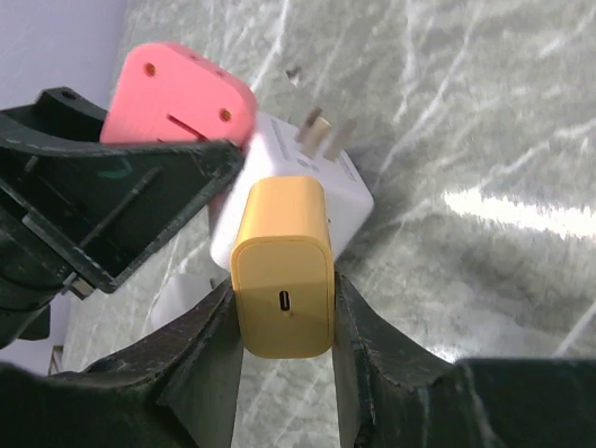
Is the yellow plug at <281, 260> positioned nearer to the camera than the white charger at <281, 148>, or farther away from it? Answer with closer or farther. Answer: closer
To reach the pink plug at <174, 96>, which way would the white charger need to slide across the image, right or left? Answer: left
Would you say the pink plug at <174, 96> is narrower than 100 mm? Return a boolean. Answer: true
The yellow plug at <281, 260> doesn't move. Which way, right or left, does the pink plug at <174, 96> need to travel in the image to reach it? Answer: right
